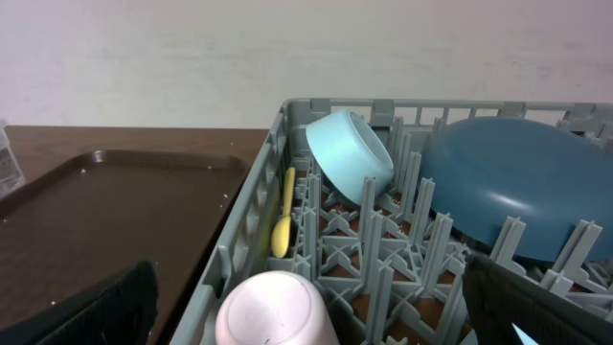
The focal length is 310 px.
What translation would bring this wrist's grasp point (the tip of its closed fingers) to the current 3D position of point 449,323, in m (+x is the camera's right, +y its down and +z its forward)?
(0.102, 0.072, 0.121)

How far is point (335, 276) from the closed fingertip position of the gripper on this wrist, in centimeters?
21.1

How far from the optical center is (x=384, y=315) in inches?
8.55

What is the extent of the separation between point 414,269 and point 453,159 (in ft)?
0.385

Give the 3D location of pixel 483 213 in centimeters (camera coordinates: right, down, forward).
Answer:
(16.0, 3.8, 27.5)

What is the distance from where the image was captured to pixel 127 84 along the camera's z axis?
60.1 centimetres

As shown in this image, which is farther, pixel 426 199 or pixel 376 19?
pixel 376 19

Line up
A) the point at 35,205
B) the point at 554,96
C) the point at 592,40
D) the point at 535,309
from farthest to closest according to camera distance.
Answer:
the point at 554,96 → the point at 592,40 → the point at 35,205 → the point at 535,309

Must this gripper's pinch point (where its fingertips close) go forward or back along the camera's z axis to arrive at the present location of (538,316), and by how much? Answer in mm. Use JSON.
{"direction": "back", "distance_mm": 29}

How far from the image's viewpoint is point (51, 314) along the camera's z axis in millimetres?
62

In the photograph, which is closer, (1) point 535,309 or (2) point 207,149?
(1) point 535,309

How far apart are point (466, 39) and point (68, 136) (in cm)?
76.3

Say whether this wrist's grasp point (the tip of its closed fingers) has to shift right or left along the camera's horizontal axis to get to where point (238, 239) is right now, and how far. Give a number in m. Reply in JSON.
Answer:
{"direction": "left", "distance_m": 0.047}

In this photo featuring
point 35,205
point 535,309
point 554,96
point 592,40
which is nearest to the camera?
point 535,309

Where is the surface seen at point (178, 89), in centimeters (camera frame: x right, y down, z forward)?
(-24.1, -15.7, 59.9)

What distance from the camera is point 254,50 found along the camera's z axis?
55.4 centimetres

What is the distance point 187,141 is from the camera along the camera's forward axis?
58.1 cm

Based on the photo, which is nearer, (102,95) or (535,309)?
(535,309)

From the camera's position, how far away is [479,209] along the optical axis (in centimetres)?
27.7

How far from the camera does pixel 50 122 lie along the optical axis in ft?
2.149

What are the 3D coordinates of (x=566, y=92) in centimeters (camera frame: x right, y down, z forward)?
(47.0, -14.0, 55.0)

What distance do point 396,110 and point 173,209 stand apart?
1.142ft

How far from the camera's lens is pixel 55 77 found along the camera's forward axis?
604 millimetres

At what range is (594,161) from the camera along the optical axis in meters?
0.295

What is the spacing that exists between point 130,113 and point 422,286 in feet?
2.042

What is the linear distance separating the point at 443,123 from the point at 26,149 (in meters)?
0.723

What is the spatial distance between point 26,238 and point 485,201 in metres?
0.492
